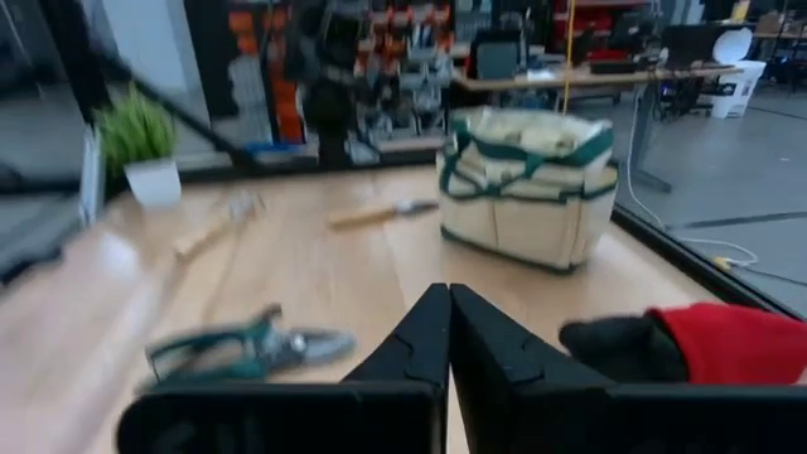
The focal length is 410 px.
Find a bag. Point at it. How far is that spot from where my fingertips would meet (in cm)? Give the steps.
Where the fingertips would meet: pixel (445, 299), depth ≈ 10.9 cm
Bag: pixel (527, 174), depth ≈ 37.8 cm
Forward = object depth − fingertip depth = 37.8 − 10.9 = 26.9 cm
Right of the fingertips ≈ 10.3 cm
Down from the fingertips ≈ -7.0 cm
Total distance = √(forward² + right² + down²) = √(26.9² + 10.3² + (-7.0)²) = 29.6 cm
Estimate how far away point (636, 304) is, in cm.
39.2
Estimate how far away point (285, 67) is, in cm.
50.4
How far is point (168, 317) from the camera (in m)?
0.395
